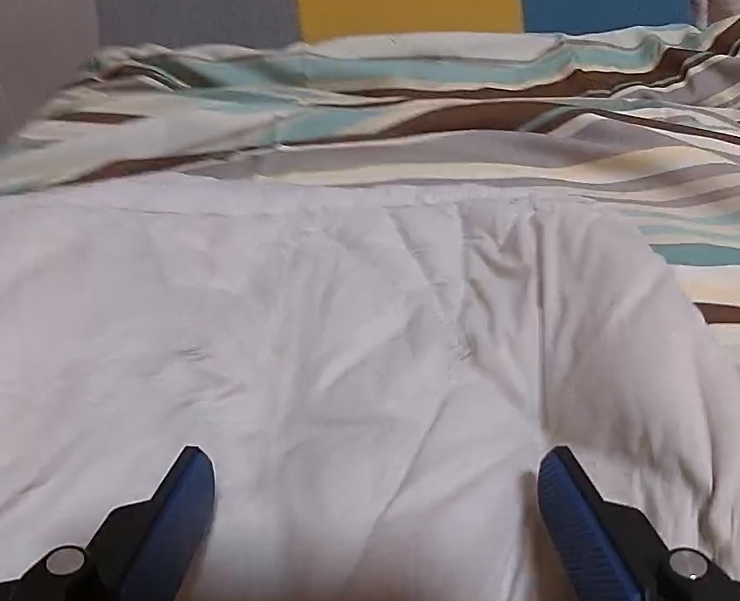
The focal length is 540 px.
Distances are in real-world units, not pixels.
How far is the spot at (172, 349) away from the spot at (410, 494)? 83 mm
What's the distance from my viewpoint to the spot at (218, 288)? 174 mm
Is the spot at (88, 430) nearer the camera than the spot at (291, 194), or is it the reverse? The spot at (88, 430)
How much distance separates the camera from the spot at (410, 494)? 114 mm
